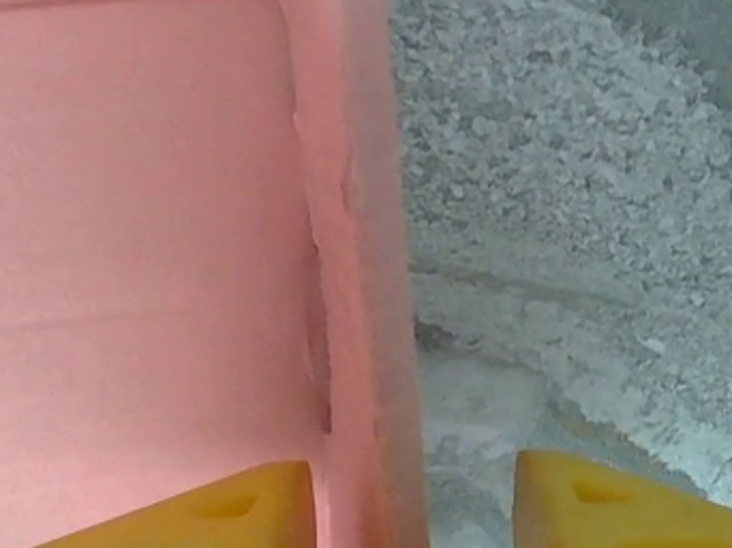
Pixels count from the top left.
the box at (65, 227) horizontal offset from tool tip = left by 4.4cm
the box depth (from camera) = 10.6cm
